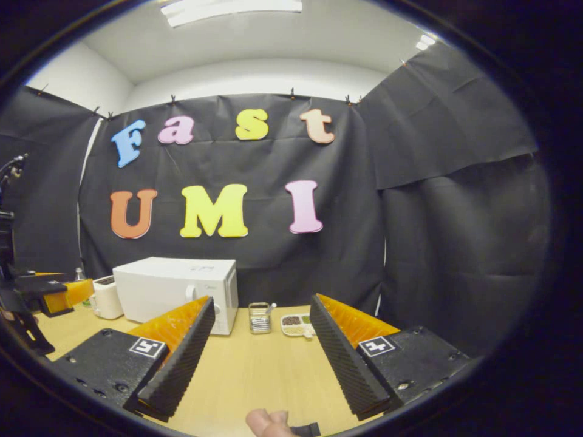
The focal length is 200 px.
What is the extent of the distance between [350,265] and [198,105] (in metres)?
1.445

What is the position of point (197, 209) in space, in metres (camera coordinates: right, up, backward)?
(-0.481, 0.058, -0.914)

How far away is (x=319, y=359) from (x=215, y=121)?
4.408ft

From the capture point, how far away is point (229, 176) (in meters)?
0.977

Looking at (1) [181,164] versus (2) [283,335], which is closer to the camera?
(2) [283,335]

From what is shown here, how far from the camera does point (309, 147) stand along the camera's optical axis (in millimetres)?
1058

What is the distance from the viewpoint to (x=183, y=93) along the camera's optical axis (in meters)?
0.935

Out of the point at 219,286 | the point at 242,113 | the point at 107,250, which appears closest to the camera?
the point at 219,286

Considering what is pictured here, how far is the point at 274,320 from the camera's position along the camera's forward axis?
2.191 ft

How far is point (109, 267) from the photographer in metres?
0.700

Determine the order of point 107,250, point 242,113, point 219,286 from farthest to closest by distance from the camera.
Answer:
point 242,113 > point 107,250 > point 219,286

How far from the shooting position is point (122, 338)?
0.046m

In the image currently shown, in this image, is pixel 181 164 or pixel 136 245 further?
pixel 181 164

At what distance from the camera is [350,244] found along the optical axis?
41.96 inches

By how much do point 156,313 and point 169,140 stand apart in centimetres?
103.6

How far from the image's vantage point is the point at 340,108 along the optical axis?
1146 mm

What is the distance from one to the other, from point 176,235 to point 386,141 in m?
1.308

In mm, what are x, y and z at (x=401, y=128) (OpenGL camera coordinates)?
(605, 526, -803)

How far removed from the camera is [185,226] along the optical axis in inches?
35.06

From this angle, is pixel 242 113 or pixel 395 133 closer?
pixel 395 133

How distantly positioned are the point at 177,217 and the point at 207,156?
416 millimetres

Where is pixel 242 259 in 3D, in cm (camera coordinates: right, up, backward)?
(-24.4, -23.5, -93.4)

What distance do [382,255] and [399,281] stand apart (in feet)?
0.722
